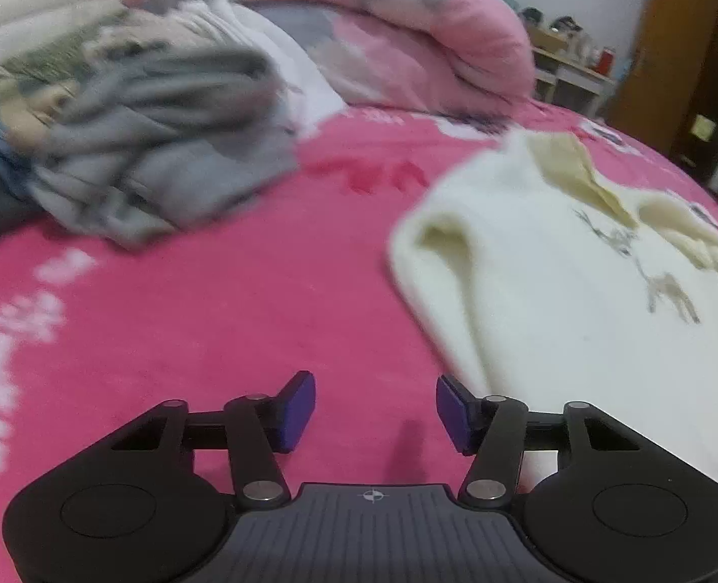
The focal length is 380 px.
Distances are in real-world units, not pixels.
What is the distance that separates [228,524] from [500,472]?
5.2 centimetres

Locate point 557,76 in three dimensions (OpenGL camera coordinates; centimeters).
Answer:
(105.3, 116.4, -158.7)

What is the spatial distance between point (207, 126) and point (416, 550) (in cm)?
30.0

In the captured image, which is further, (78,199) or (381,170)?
(381,170)

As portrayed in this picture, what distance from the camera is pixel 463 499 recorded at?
0.06 metres

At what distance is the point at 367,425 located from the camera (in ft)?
0.56

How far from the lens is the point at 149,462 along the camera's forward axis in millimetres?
64

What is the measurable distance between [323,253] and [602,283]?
0.24m

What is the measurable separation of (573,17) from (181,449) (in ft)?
8.29

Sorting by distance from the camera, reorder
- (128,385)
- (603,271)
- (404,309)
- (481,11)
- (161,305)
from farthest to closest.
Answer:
(481,11) → (603,271) → (404,309) → (161,305) → (128,385)

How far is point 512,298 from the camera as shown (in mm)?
227

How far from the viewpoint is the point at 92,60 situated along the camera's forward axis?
0.25 meters

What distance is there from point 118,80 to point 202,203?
131 millimetres

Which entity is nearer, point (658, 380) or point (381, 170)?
point (658, 380)

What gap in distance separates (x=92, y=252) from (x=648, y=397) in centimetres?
40.3

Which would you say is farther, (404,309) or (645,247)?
(645,247)

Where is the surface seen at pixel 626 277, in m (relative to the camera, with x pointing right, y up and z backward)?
(0.258, 0.014, -0.300)

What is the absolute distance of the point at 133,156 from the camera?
9.52 inches

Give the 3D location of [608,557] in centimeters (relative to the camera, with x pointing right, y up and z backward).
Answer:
(3.8, -4.1, -3.8)

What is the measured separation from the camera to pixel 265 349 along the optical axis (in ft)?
0.64

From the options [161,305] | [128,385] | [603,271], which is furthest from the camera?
[603,271]

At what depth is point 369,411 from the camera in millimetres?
178

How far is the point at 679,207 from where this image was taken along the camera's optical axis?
0.36m
